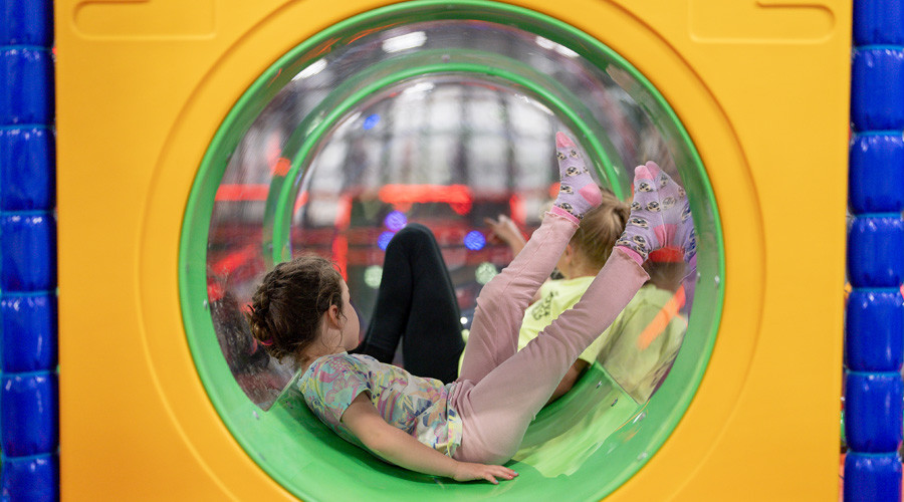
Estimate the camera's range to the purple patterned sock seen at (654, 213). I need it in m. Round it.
Roughly 1.98 m.
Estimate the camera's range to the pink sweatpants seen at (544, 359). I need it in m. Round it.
Roughly 1.93 m.
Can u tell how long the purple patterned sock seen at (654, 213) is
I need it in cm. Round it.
Roughly 17 cm.
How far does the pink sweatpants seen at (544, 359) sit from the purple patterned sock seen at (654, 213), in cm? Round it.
Roughly 33 cm.
